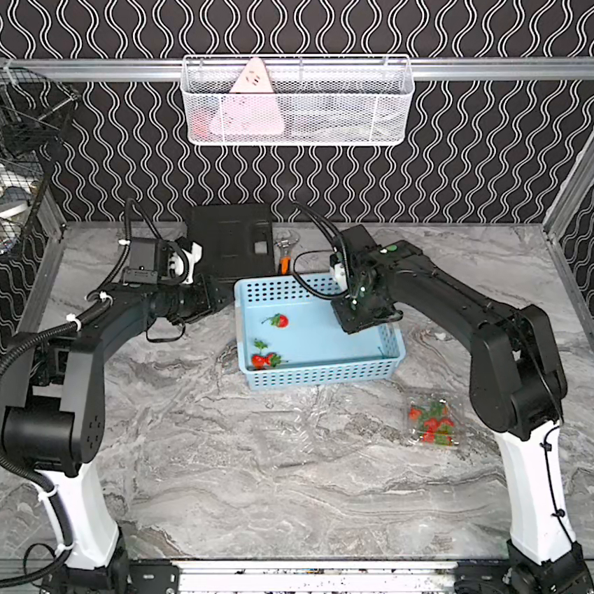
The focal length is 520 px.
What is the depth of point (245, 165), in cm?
115.2
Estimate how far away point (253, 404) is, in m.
0.95
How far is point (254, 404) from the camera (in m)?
0.95
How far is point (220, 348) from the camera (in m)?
1.02
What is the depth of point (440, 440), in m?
0.89
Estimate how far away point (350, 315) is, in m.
0.90
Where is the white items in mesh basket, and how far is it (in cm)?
(1, 199), 87.3 cm
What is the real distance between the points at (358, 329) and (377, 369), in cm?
8.6
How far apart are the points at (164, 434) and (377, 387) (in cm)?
39.3
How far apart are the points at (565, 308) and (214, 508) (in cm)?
79.9
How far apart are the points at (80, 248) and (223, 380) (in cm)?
48.2
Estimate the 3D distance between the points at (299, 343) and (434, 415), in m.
0.28
